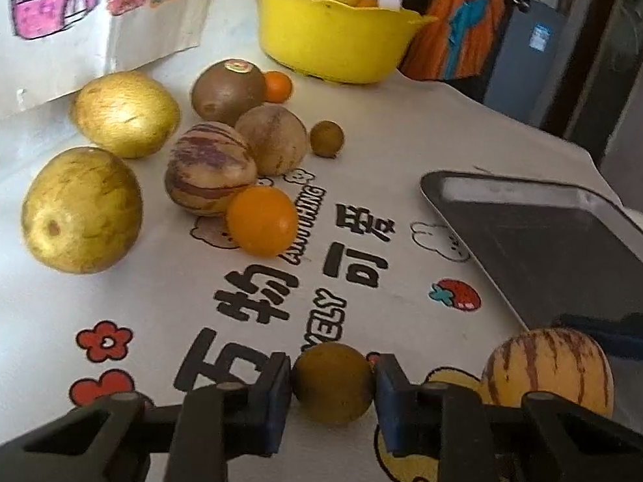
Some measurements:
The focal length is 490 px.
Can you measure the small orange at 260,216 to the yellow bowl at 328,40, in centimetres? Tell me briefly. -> 31.5 cm or so.
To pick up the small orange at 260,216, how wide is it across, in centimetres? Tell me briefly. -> It's about 3.3 cm across.
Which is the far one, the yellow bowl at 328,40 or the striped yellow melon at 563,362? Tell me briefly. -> Farther: the yellow bowl
